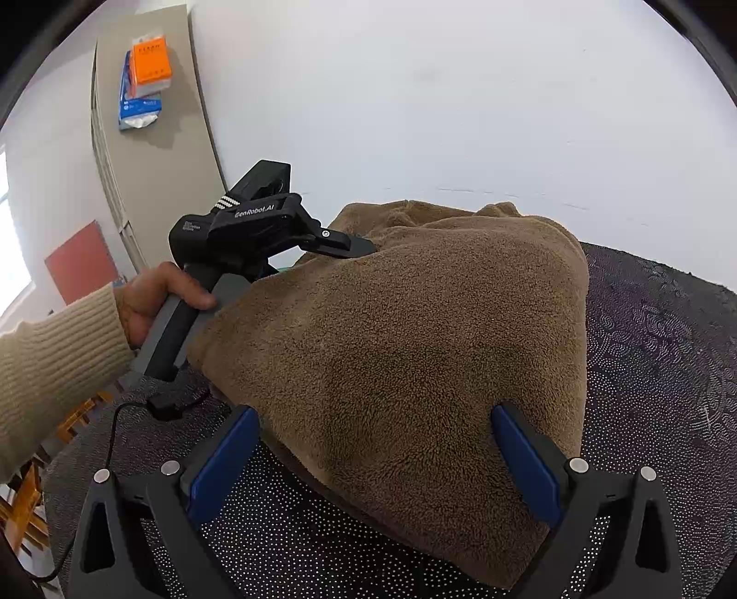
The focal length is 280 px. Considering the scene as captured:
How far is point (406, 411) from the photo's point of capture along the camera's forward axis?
109 millimetres

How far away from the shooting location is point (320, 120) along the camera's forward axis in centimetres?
53.1

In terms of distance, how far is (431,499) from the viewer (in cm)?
9.1

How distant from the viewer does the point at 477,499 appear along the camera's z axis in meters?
0.086

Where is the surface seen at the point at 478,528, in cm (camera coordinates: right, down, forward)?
(3.9, 7.8, 8.1)

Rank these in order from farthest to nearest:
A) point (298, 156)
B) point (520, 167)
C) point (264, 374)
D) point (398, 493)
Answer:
point (298, 156)
point (520, 167)
point (264, 374)
point (398, 493)

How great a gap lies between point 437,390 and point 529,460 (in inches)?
1.86

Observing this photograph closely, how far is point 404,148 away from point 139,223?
892 millimetres

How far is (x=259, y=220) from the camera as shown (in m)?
0.147

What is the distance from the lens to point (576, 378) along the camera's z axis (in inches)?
3.79

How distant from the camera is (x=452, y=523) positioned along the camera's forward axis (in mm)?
85

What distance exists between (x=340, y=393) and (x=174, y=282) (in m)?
0.137

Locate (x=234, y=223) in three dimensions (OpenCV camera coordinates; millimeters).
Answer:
(-83, -58, 148)

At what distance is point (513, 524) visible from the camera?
7.7 centimetres

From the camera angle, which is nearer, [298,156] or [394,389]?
[394,389]

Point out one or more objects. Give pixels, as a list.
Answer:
- red panel (80, 263)
- beige cabinet (147, 161)
- dotted dark cloth (668, 369)

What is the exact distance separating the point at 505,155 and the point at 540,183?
7.7 centimetres

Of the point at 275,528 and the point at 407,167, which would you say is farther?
the point at 407,167
